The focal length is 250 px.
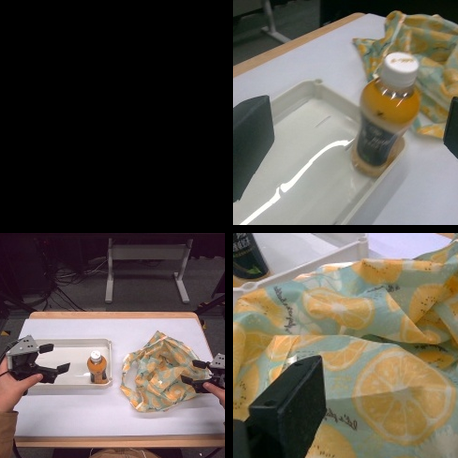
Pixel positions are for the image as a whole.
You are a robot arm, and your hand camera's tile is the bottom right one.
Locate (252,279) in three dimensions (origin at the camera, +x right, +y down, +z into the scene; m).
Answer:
(-0.102, -0.073, 0.307)

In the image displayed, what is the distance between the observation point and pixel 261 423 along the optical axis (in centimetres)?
6.8

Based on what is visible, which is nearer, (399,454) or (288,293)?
(399,454)

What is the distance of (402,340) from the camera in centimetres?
21.3

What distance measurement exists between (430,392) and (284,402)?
72mm

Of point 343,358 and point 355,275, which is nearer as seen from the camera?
point 343,358

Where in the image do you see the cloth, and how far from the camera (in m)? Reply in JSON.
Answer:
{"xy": [406, 382], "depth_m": 0.119}

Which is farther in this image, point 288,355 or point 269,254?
point 269,254

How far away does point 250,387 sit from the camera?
0.568 ft

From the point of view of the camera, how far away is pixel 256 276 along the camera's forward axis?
30.7cm

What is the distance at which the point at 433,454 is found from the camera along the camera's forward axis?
10.8 cm

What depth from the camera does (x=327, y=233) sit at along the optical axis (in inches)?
17.38

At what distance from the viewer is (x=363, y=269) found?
0.684ft

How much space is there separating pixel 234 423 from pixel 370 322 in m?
0.144

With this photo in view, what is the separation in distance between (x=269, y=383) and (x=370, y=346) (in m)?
0.066

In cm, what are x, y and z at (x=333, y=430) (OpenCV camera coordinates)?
(-0.6, 4.7, 14.0)

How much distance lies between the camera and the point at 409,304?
0.206 m

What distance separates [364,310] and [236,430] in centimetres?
14.5
